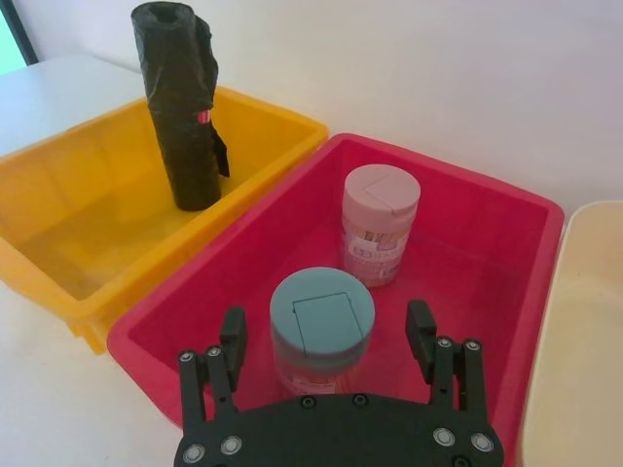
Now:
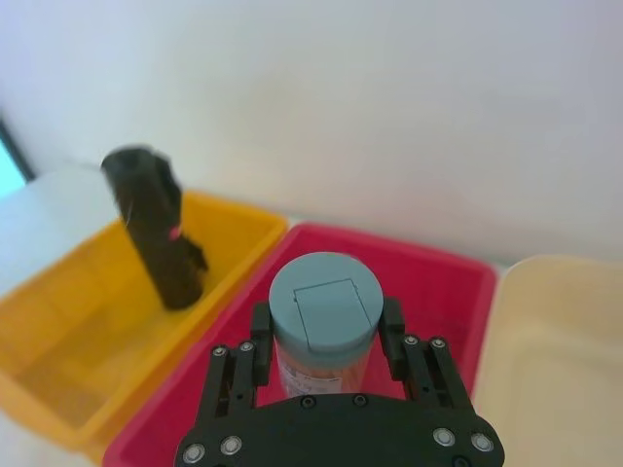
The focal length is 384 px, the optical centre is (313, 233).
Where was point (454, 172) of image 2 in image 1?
[521, 104]
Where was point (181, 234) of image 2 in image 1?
[210, 122]
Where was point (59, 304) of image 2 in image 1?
[62, 182]
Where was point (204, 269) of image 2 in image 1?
[225, 172]
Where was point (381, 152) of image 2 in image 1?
[441, 70]
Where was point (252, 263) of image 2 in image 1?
[288, 163]
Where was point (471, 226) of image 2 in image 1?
[523, 170]
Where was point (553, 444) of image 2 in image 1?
[594, 398]
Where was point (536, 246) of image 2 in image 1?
[591, 201]
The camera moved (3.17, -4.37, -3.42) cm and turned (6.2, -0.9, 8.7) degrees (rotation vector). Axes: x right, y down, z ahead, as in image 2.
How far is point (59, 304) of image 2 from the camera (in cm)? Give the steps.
Same point in image 1: (62, 182)
Lens distortion: small
Corrected for the turn = (62, 182) rotated by (-6.2, 0.9, -8.7) degrees = (70, 261)
Parallax in y = 261 − 304 = -43 px
Pixels from centre = 261 − 233 = 28 px
Depth = (focal length × move down − pixels from centre × move ahead) ÷ parallax = (384 × (-4.37) − 28 × (-3.42)) ÷ (-43) = (-1678.08 − (-95.76)) ÷ (-43) = -1582.32 ÷ (-43) = 36.8 cm
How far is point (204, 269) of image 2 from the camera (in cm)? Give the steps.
Same point in image 1: (225, 172)
Lens distortion: small
Corrected for the turn = (225, 172) rotated by (-6.2, 0.9, -8.7) degrees = (227, 227)
Parallax in y = 227 − 269 = -42 px
Pixels from centre = 227 − 233 = -6 px
Depth = (focal length × move down − pixels from centre × move ahead) ÷ parallax = (384 × (-4.37) − (-6) × (-3.42)) ÷ (-42) = (-1678.08 − 20.52) ÷ (-42) = -1698.6 ÷ (-42) = 40.4 cm
